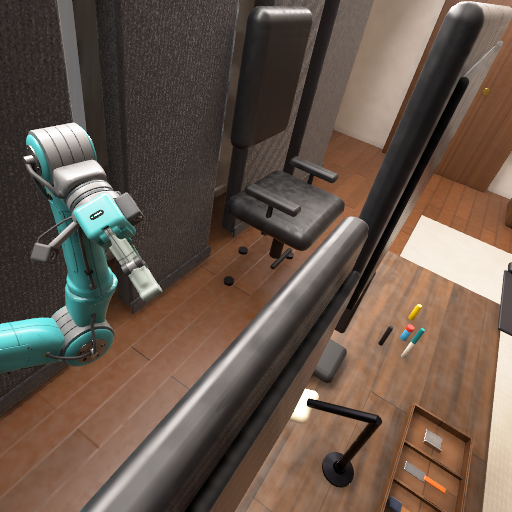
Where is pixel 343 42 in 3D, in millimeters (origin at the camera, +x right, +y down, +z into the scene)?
(682, -1664, 2910)

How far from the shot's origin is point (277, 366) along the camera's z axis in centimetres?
25.0

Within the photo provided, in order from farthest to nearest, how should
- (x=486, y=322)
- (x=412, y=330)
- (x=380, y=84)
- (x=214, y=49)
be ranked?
(x=380, y=84)
(x=214, y=49)
(x=486, y=322)
(x=412, y=330)

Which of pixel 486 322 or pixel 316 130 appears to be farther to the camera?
pixel 316 130

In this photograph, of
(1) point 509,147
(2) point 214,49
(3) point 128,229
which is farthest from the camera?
(1) point 509,147

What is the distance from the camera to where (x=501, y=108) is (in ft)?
12.951

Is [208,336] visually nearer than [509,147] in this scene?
Yes

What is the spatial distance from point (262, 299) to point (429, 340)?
124.9cm

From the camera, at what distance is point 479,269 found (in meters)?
3.151

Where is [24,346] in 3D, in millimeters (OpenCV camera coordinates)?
(-402, 157, 647)

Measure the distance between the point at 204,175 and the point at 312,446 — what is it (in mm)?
1543

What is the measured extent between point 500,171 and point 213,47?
404.5 centimetres

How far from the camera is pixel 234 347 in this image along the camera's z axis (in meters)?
0.225

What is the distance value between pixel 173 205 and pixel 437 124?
1697mm

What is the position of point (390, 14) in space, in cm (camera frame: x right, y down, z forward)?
(151.0, -271.1, 419.0)

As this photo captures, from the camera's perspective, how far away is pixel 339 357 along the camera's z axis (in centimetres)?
115.0

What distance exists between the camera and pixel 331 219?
2.165 metres

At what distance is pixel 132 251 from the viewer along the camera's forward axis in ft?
1.613

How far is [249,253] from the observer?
9.095ft

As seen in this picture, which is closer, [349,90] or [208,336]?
[208,336]

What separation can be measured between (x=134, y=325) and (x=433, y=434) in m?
1.589

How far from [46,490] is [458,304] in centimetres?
178.1

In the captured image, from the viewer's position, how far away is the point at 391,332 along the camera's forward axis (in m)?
1.324
